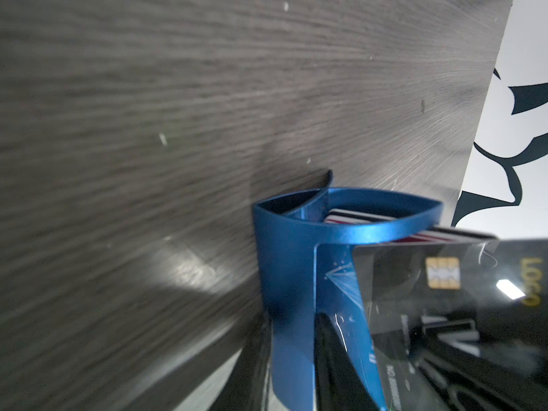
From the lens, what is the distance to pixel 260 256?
0.08 meters

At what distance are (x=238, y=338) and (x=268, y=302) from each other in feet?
0.06

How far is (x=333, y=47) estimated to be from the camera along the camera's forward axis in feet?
0.26

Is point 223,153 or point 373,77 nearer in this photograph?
point 223,153

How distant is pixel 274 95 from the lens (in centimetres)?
6.9

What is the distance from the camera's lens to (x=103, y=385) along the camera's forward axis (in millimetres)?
60

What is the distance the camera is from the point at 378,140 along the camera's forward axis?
0.12 meters

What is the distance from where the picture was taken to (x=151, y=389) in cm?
7.0

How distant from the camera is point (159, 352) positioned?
68 millimetres

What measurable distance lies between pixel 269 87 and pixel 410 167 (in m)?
0.15

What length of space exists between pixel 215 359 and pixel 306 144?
0.08m

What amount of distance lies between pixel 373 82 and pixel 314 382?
0.12m

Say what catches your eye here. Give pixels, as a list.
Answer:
- glossy black card (452, 302)

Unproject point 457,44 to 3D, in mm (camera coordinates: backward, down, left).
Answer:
(-175, -122, -148)

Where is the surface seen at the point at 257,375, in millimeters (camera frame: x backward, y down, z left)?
(-67, 45, 5)

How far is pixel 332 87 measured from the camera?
0.278ft

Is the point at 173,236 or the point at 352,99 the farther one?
the point at 352,99

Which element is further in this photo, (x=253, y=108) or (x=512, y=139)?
(x=512, y=139)
